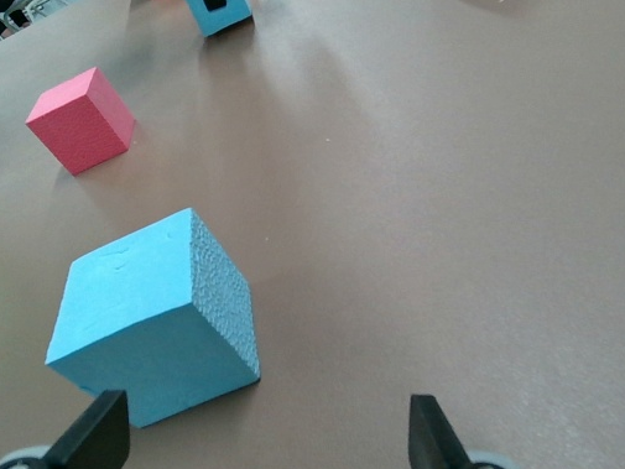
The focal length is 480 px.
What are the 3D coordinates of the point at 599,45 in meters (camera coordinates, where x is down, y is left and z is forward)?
(-0.112, -0.170, 0.282)

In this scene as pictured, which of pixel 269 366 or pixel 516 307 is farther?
pixel 269 366

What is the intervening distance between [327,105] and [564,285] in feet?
0.703

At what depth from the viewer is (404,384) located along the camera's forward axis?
0.606 ft

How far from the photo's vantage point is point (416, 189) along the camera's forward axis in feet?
0.835

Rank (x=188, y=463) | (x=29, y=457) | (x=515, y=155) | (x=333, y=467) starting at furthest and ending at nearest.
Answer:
1. (x=515, y=155)
2. (x=188, y=463)
3. (x=333, y=467)
4. (x=29, y=457)

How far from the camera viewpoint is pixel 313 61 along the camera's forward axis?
405 millimetres

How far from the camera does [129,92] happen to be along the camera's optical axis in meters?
0.520

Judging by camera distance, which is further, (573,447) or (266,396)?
(266,396)

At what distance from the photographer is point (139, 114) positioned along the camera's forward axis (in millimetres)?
465

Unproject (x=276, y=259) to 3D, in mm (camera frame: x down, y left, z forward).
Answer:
(13, 19, 257)

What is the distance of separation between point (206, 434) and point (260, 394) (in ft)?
0.092

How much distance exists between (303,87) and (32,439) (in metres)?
0.294

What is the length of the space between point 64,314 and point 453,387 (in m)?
0.153

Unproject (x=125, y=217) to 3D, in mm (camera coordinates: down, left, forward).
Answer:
(-13, 135, 343)

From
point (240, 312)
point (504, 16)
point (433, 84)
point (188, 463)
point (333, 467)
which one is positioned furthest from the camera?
point (504, 16)

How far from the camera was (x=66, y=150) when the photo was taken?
408 millimetres

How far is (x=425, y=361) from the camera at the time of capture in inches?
7.39

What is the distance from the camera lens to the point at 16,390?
26.0 cm

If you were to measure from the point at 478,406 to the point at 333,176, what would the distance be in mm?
160

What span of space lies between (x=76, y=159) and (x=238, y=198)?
196 mm

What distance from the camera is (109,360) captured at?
7.10 inches
